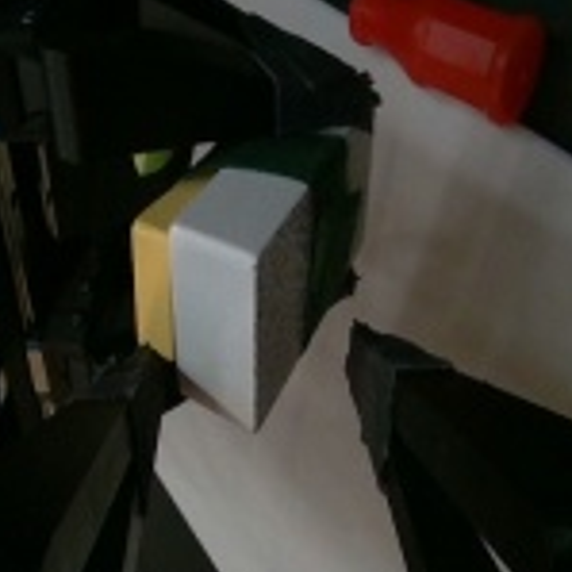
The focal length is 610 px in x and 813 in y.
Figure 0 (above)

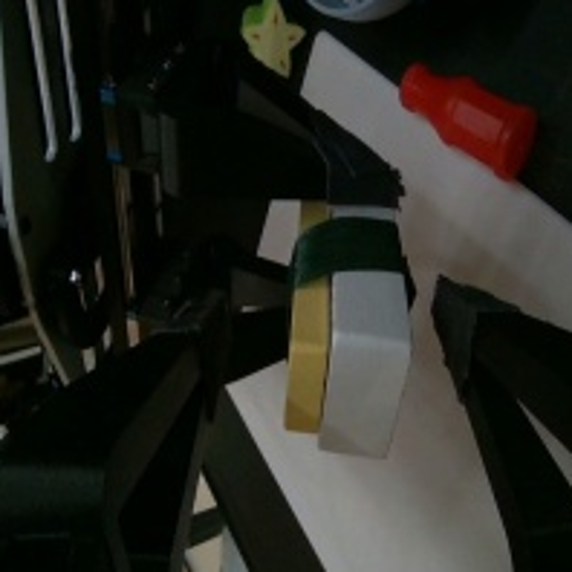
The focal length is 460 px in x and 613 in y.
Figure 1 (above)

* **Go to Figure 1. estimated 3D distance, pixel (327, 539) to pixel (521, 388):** 30.1 centimeters
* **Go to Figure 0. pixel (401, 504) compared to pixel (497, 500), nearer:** pixel (497, 500)
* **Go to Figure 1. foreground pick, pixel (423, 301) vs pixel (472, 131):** pixel (472, 131)
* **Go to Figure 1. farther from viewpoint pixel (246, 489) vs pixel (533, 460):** pixel (246, 489)
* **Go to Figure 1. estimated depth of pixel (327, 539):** 36.6 centimeters
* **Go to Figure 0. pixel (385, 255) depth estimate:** 28.4 centimeters
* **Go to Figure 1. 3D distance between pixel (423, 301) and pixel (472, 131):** 8.8 centimeters
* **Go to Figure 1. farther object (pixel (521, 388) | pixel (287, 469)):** pixel (287, 469)
